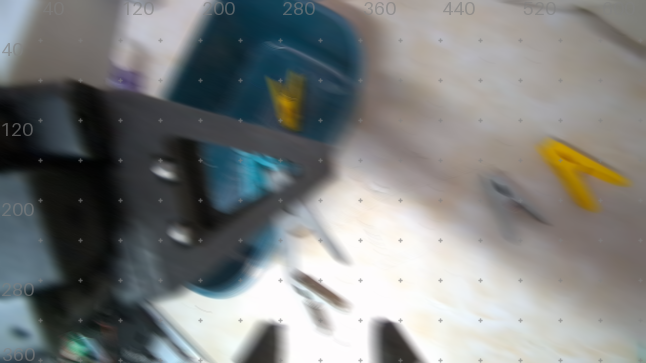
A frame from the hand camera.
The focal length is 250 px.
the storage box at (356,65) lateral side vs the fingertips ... Right.
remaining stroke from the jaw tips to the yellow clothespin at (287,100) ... 21 centimetres.
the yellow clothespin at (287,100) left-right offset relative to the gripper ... 4 centimetres to the left.
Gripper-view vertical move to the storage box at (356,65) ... Up.
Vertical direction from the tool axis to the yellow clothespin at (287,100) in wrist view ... Up.
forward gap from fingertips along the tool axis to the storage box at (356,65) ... 15 centimetres.
